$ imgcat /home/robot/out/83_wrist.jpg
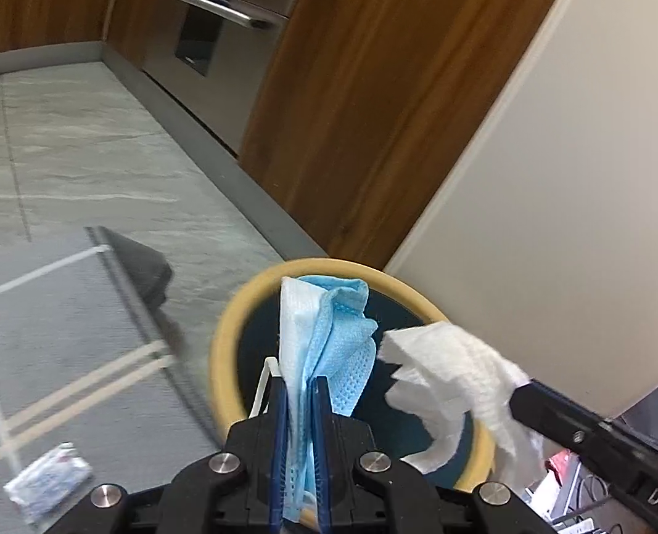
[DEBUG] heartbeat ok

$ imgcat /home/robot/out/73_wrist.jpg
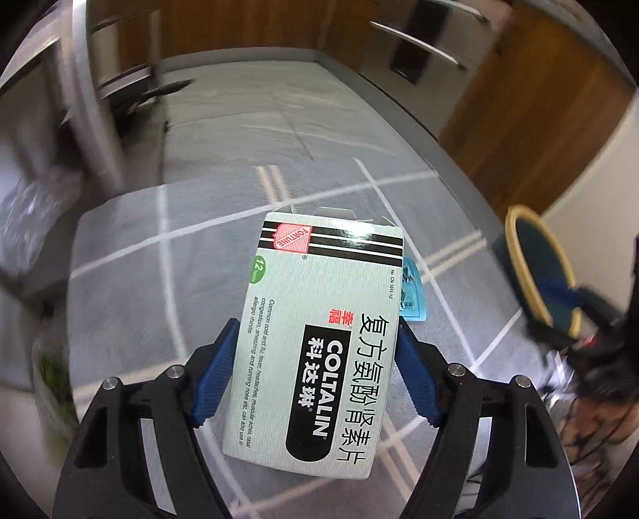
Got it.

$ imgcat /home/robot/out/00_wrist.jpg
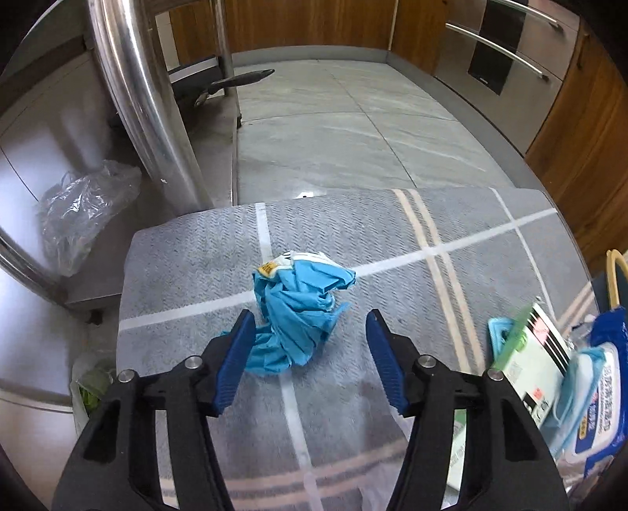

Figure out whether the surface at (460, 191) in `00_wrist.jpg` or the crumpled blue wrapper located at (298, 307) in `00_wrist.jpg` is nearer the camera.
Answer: The crumpled blue wrapper located at (298, 307) in `00_wrist.jpg`
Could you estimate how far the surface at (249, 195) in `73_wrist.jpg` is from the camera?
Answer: Roughly 242 millimetres
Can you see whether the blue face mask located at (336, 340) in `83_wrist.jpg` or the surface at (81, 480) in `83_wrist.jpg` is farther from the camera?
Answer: The surface at (81, 480) in `83_wrist.jpg`
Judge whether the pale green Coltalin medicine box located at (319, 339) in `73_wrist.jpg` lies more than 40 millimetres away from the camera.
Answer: Yes
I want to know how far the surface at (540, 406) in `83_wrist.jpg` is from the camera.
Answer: Roughly 145 millimetres
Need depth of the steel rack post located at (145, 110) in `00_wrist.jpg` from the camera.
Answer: Roughly 96 millimetres
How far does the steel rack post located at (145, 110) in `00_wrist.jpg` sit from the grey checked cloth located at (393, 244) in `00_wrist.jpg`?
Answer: Roughly 188 millimetres
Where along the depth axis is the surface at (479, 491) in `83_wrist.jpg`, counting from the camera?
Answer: Roughly 63 millimetres
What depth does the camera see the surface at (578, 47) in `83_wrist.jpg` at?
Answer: Roughly 242 millimetres
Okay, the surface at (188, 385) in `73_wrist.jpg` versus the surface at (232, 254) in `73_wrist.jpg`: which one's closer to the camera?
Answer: The surface at (188, 385) in `73_wrist.jpg`
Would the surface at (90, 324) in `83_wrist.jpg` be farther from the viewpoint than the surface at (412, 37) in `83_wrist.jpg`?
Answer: No
